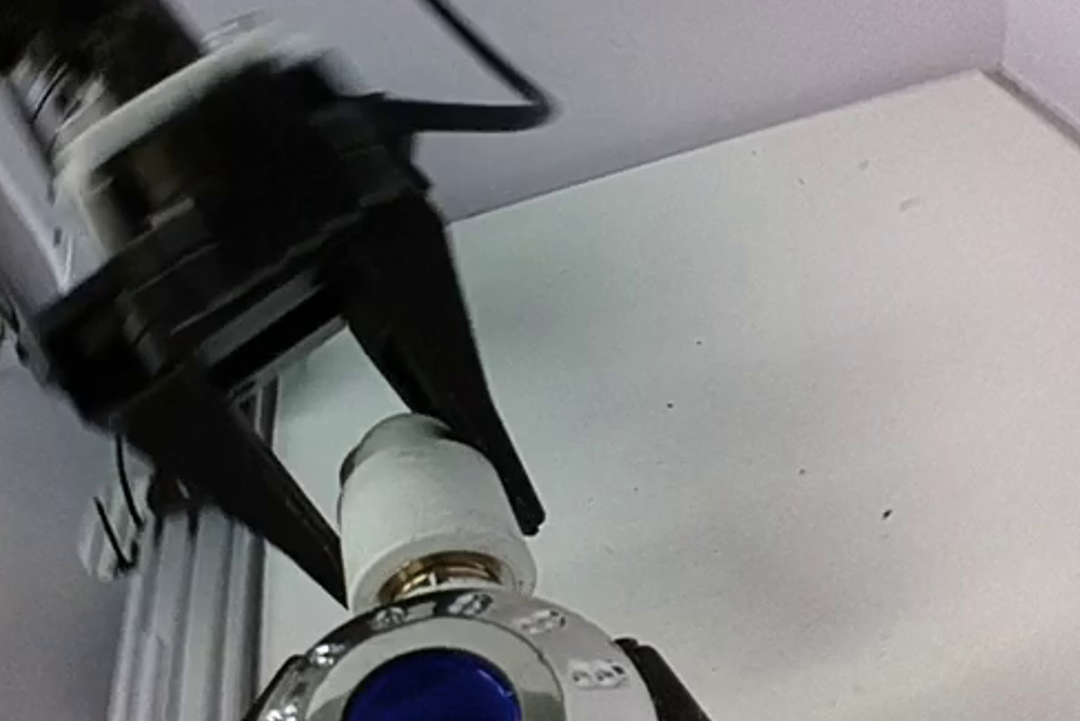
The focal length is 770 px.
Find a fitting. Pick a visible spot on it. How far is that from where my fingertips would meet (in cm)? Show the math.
Where the fingertips would meet: at (482, 685), depth ≈ 9.4 cm
Fitting: at (420, 484), depth ≈ 14.9 cm
Ahead = object depth − fingertip depth = 14.9 − 9.4 = 5.5 cm
Right of the fingertips ≈ -1.1 cm
Down from the fingertips ≈ -1.5 cm
Distance = √(ahead² + right² + down²) = √(5.5² + (-1.1)² + (-1.5)²) = 5.8 cm
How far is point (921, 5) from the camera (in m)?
0.592
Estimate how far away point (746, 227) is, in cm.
55.6
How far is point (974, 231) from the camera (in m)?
0.478
